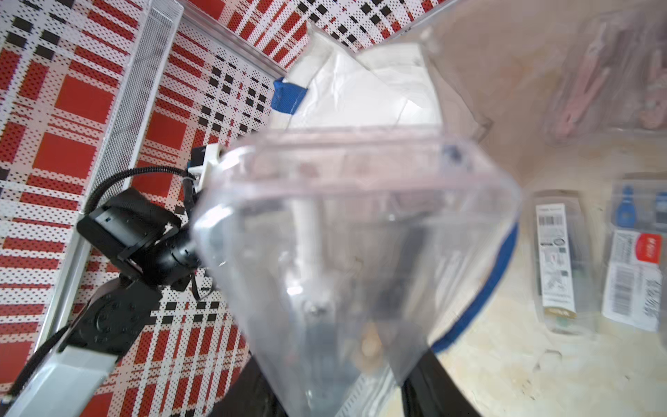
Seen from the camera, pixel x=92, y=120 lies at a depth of 482 mm.
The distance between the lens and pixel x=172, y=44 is 561 mm.
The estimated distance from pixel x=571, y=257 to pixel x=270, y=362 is 338 mm.
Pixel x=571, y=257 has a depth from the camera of 250 mm.
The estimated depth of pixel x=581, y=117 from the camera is 272 mm.
